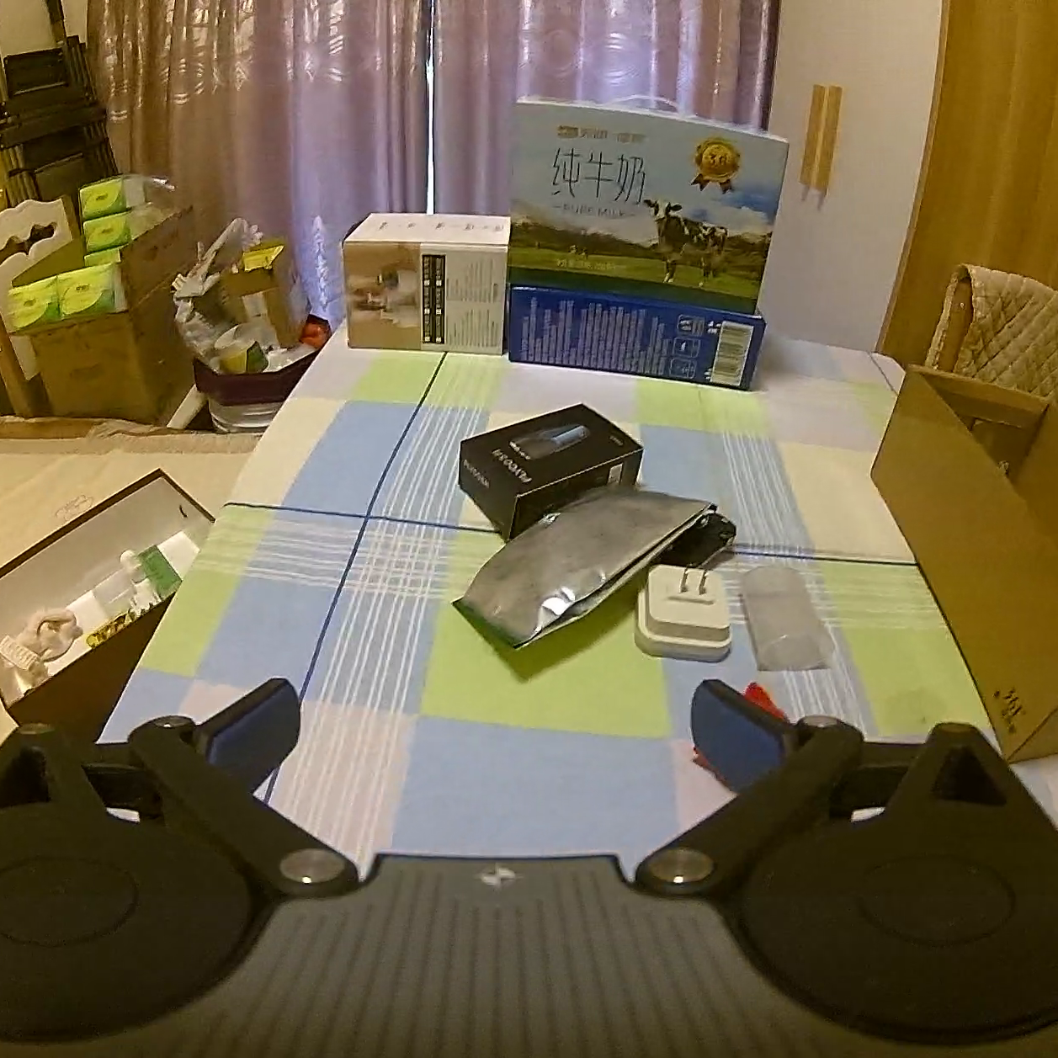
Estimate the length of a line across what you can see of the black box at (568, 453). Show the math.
Actual size ~ 13.8 cm
Endpoints: (470, 496), (622, 430)
Size in the image = sqrt((622 - 470)**2 + (496 - 430)**2) = 166 px
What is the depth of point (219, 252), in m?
1.09
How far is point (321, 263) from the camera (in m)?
1.64
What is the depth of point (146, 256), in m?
1.01
